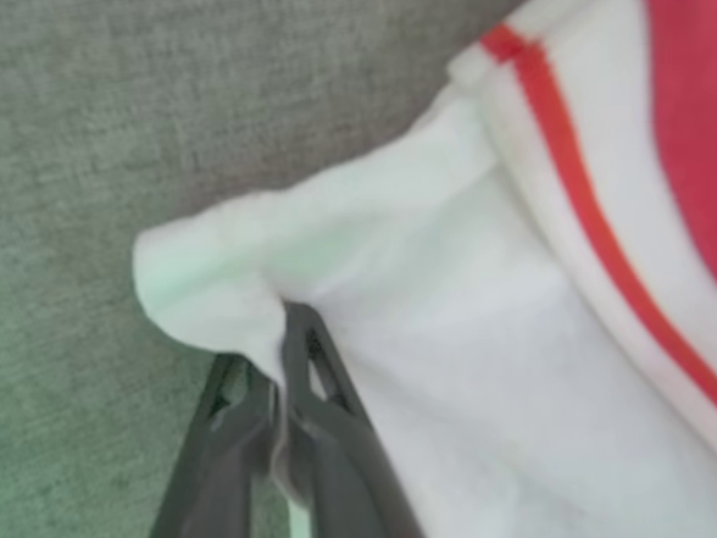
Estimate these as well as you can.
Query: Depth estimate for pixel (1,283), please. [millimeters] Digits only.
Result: 71
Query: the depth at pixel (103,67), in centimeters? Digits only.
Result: 6.6
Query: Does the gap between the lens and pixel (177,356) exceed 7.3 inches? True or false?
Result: False
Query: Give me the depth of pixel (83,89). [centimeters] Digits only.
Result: 6.6
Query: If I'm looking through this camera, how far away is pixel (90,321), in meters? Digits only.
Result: 0.076
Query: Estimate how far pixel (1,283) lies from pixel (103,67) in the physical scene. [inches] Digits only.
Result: 1.2
